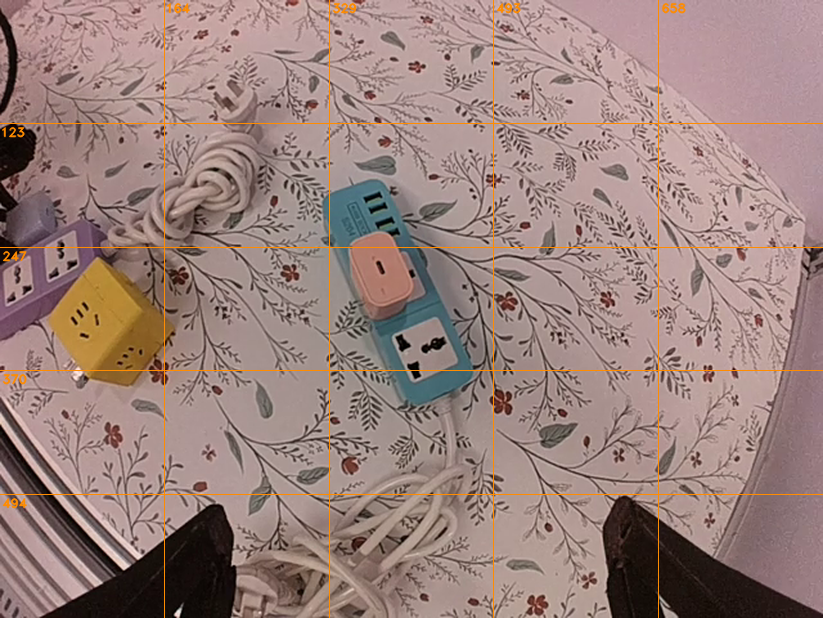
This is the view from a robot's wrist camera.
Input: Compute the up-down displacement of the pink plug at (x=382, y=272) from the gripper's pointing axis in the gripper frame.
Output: Seen from the wrist camera, the pink plug at (x=382, y=272) sits off the gripper axis vertically, at 0.1 cm up.
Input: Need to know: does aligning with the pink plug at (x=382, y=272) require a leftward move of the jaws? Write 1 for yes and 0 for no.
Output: 1
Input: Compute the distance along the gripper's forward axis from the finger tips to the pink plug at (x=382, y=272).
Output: Depth-wise, along the approach, the pink plug at (x=382, y=272) lies in front of the fingers by 17.0 cm.
